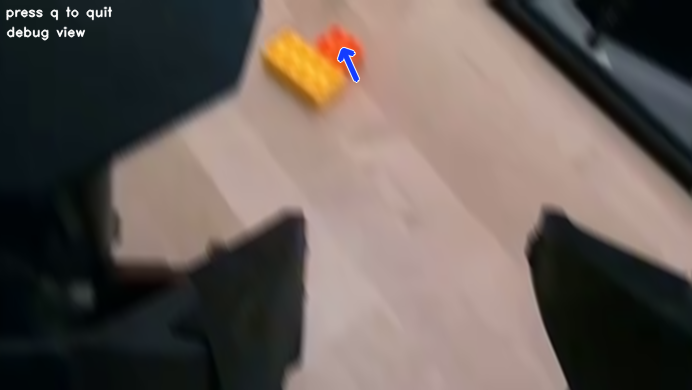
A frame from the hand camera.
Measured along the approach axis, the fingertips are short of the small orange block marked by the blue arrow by 33.7 centimeters.
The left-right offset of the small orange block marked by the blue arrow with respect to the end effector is 3.6 centimeters left.
